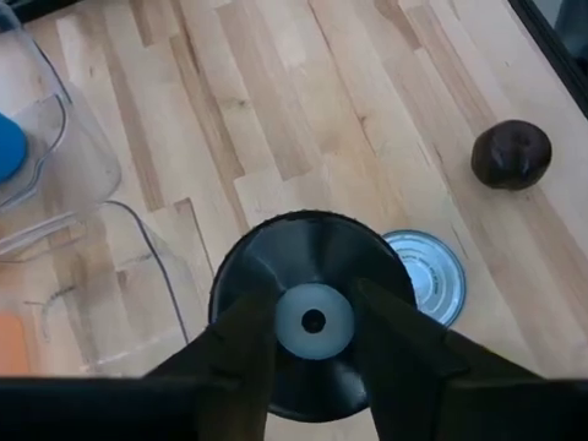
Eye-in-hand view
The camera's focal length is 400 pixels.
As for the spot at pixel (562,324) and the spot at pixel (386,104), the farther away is the spot at pixel (386,104).
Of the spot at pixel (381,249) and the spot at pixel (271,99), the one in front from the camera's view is the spot at pixel (381,249).
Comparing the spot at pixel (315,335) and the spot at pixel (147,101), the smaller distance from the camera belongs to the spot at pixel (315,335).
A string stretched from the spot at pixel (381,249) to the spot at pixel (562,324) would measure 11.1 inches.
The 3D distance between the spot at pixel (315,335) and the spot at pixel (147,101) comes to 14.7 inches.
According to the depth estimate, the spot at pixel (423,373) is 2.6 inches from the camera.
